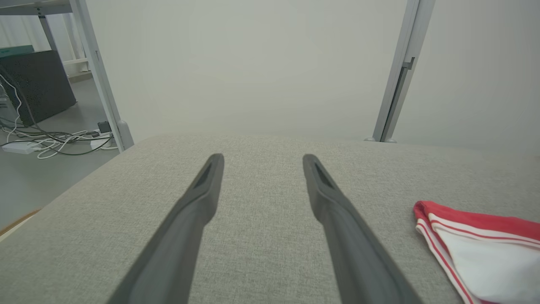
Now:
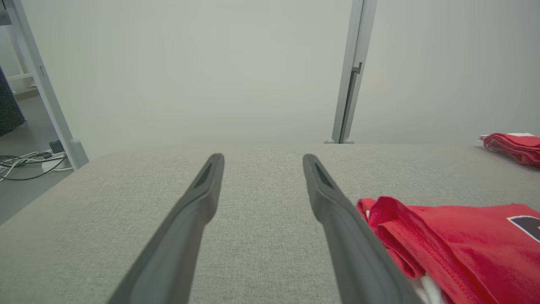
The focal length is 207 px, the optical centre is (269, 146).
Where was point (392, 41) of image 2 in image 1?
[451, 35]
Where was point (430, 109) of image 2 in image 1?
[486, 112]
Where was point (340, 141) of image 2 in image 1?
[381, 139]
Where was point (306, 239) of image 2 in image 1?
hidden
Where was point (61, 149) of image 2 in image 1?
[108, 129]
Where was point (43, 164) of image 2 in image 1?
[91, 142]
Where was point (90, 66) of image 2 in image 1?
[140, 53]
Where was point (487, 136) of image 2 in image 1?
out of view
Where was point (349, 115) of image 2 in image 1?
[394, 114]
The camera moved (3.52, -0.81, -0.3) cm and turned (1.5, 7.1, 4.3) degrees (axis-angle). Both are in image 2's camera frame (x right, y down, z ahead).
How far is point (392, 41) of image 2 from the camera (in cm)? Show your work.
In image 1: (451, 35)
Lens distortion: too large to triangulate
Depth by eye ≈ 61.3 cm
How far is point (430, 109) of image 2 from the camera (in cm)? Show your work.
In image 1: (486, 112)
Lens distortion: too large to triangulate
Depth by eye ≈ 70.8 cm
